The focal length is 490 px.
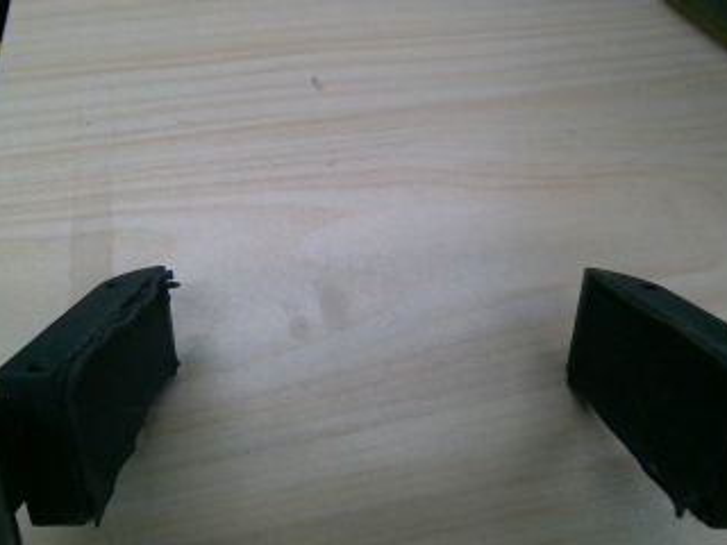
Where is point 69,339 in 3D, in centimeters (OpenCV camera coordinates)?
(-4.0, 0.9, 6.4)

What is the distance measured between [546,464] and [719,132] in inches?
4.11

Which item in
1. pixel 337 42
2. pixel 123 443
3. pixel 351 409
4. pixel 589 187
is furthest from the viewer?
pixel 337 42

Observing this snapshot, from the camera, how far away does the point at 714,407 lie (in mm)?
64

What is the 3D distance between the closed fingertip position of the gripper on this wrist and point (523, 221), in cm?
4.0

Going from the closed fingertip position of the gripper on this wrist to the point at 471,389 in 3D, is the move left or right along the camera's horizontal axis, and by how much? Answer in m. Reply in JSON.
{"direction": "right", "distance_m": 0.019}

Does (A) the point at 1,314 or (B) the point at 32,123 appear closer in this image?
(A) the point at 1,314

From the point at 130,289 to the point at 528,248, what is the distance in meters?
0.084

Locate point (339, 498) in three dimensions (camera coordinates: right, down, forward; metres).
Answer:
(-0.004, 0.041, 0.089)

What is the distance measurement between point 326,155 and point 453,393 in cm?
6.6

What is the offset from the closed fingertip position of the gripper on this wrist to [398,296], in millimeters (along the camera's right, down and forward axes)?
(5, -2, -5)

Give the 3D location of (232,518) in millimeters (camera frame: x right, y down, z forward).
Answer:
(-24, 44, 87)

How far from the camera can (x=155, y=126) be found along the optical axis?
126mm

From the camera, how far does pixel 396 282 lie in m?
0.111

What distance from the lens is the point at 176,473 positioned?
0.090 meters

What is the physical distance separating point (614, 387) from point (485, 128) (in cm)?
7.7

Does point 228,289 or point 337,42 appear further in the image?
point 337,42

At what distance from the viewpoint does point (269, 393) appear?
3.84 inches

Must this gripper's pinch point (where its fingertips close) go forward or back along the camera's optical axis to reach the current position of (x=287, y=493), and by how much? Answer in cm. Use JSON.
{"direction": "back", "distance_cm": 2.5}

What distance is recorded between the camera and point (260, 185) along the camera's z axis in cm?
11.9

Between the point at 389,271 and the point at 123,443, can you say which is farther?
the point at 389,271

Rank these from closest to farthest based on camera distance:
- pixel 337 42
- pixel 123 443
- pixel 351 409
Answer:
pixel 123 443 → pixel 351 409 → pixel 337 42

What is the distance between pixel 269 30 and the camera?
0.147 m

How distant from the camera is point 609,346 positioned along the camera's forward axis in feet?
0.271

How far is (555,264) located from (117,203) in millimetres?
103

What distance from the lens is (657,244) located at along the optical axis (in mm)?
117
